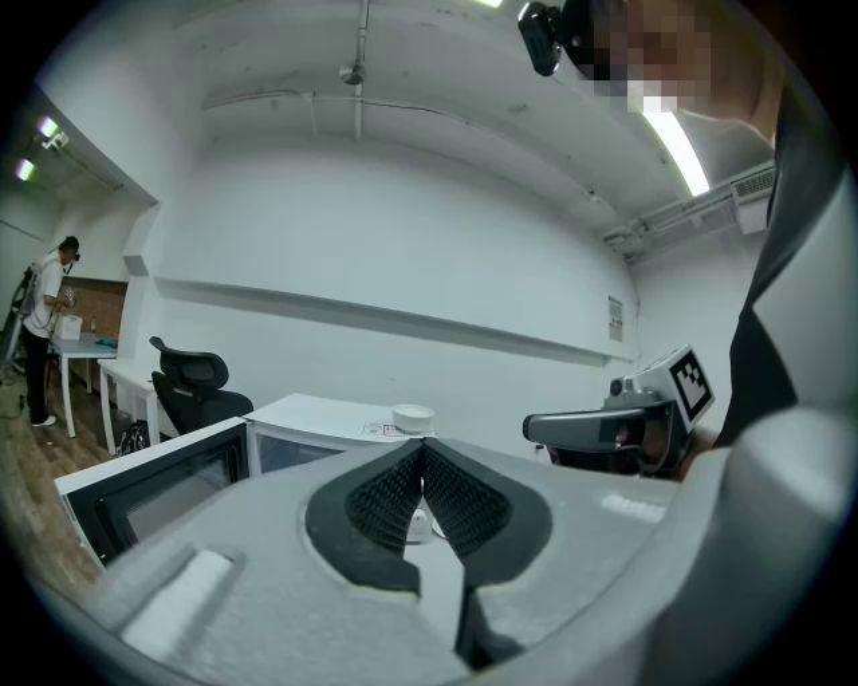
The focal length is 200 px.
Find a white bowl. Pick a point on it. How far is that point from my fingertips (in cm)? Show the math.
Where the fingertips would meet: at (440, 432), depth ≈ 11.0 cm
White bowl: at (409, 418), depth ≈ 42.9 cm
Forward = object depth - fingertip depth = 42.9 - 11.0 = 31.9 cm
Right of the fingertips ≈ -4.6 cm
Down from the fingertips ≈ 12.3 cm
Straight-line distance = sqrt(forward^2 + right^2 + down^2) = sqrt(31.9^2 + (-4.6)^2 + 12.3^2) = 34.5 cm
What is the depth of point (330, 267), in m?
1.351
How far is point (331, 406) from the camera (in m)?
0.549
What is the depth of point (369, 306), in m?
1.405
